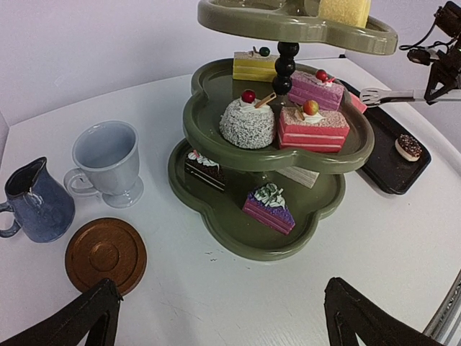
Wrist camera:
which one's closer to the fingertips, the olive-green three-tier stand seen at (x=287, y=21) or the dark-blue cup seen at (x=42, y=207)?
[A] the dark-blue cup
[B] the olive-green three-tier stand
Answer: [B] the olive-green three-tier stand
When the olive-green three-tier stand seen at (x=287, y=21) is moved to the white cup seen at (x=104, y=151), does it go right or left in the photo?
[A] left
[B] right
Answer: [A] left
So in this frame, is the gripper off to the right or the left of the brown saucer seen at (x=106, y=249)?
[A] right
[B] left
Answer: [A] right
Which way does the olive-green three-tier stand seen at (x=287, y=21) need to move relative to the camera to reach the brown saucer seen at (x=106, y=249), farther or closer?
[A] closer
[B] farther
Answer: [B] farther
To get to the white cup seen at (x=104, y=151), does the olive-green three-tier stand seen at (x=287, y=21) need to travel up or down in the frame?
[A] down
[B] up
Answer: [A] down
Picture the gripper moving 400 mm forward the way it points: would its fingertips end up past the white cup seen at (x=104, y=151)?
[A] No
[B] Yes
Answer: [B] Yes
